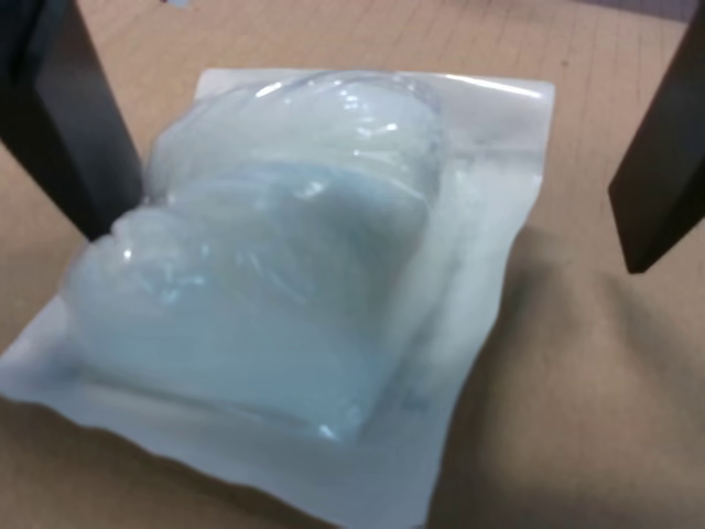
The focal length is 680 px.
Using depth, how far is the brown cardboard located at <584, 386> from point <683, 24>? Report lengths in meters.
Approximately 0.148 meters.

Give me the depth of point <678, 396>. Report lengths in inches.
Approximately 4.4 inches.

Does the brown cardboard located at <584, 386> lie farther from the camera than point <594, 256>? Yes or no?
No.

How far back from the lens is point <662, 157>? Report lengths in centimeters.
Approximately 10.2 centimeters.

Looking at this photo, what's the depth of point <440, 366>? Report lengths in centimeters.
Approximately 10.1 centimeters.

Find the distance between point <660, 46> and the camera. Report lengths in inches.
Approximately 7.7 inches.

